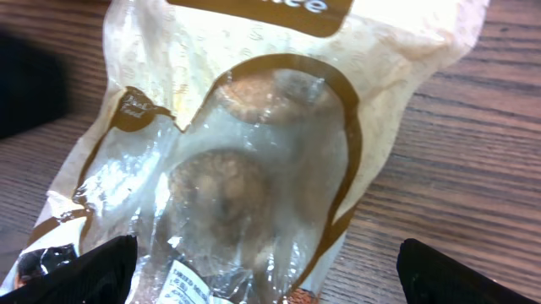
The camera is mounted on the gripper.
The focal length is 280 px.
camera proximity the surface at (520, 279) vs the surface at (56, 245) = The surface at (520, 279)
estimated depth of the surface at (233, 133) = 0.117 metres
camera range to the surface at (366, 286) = 0.123 metres
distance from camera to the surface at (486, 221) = 0.109 metres
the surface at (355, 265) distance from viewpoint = 0.123 metres
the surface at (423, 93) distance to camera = 0.110 metres
